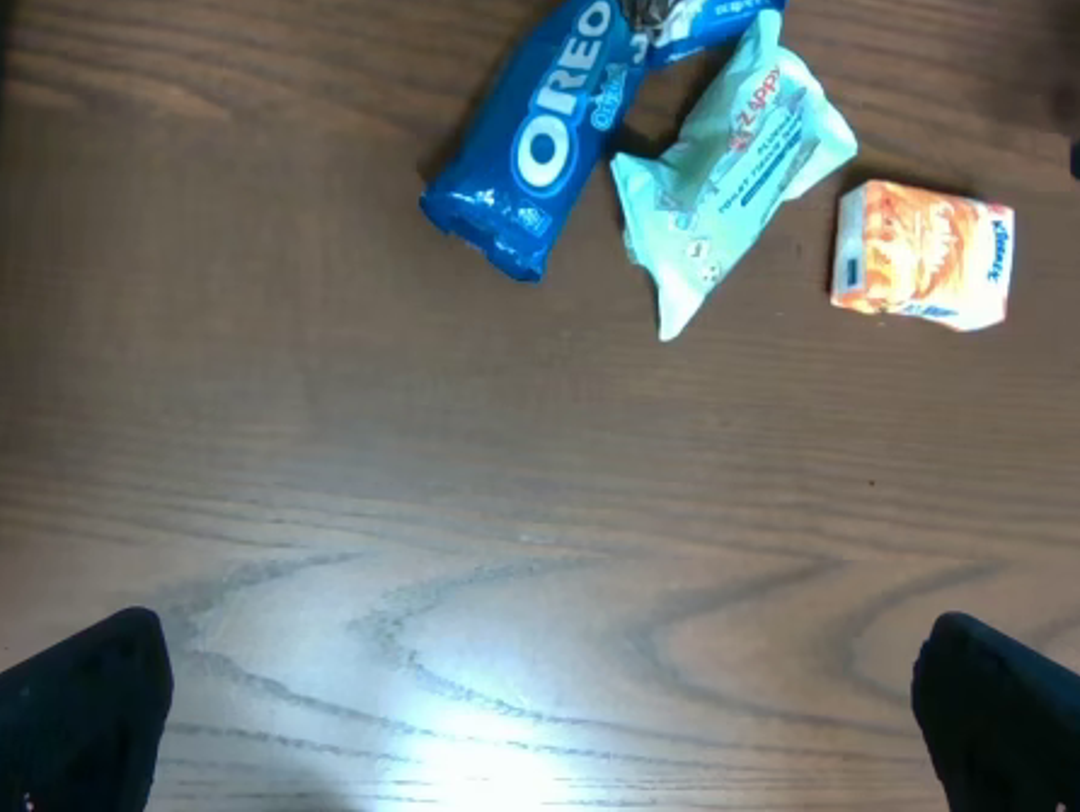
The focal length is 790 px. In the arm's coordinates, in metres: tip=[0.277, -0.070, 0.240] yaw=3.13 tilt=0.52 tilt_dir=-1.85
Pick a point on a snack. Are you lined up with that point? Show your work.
Snack: at (923, 246)
Going straight down, the gripper lands at: (449, 476)
Error right in the image ≈ 0.205 m
Error up in the image ≈ 0.103 m
Image right, in the arm's axes = (cos(yaw), sin(yaw)) = (cos(3.13), sin(3.13)) = (-1.000, 0.012)
Image up, in the arm's axes = (-sin(yaw), cos(yaw)) = (-0.012, -1.000)
Move = error right × image right + error up × image up = 0.205 × (-1.000, 0.012) + 0.103 × (-0.012, -1.000) = (-0.206, -0.101) m
New position = tip + move = (0.277, -0.070) + (-0.206, -0.101) = (0.071, -0.171) m
Distance to move = √((-0.206)² + (-0.101)²) = 0.229 m
Lined up (within 0.02 m)? 0.229 ≥ 0.02, so no
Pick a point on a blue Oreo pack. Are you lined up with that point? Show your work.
Blue Oreo pack: at (669, 8)
Going straight down, the gripper lands at: (449, 476)
Error right in the image ≈ 0.084 m
Error up in the image ≈ 0.192 m
Image right, in the arm's axes = (cos(yaw), sin(yaw)) = (cos(3.13), sin(3.13)) = (-1.000, 0.012)
Image up, in the arm's axes = (-sin(yaw), cos(yaw)) = (-0.012, -1.000)
Move = error right × image right + error up × image up = 0.084 × (-1.000, 0.012) + 0.192 × (-0.012, -1.000) = (-0.086, -0.191) m
New position = tip + move = (0.277, -0.070) + (-0.086, -0.191) = (0.191, -0.261) m
Distance to move = √((-0.086)² + (-0.191)²) = 0.209 m
Lined up (within 0.02 m)? 0.209 ≥ 0.02, so no
